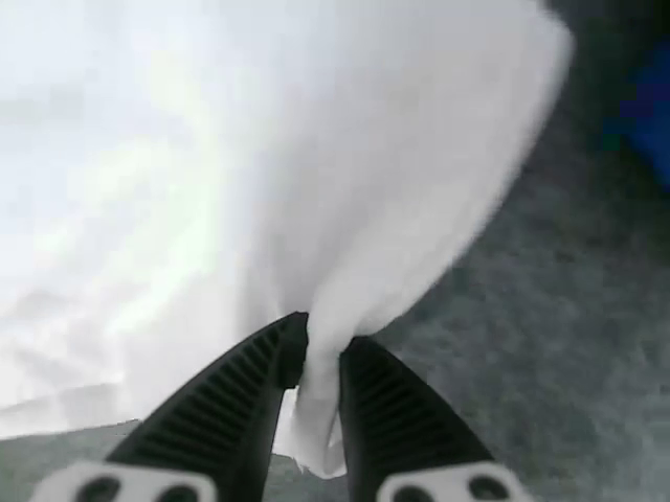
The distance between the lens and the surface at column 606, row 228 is 13.6 cm.
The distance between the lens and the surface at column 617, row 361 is 15.4 cm.
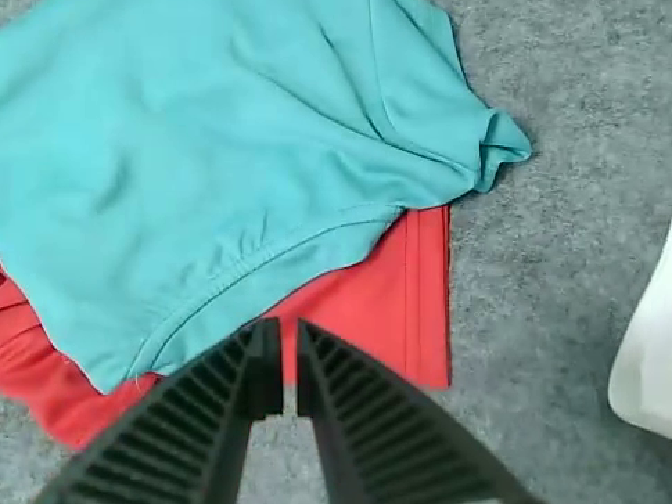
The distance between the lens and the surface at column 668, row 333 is 25.1 cm.
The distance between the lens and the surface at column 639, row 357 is 25.1 cm.
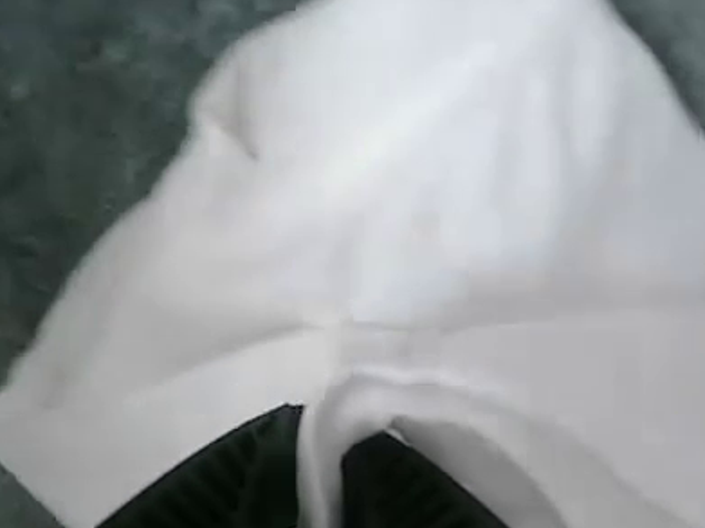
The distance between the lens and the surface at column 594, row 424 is 14.6 cm.
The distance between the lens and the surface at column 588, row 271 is 14.4 cm.
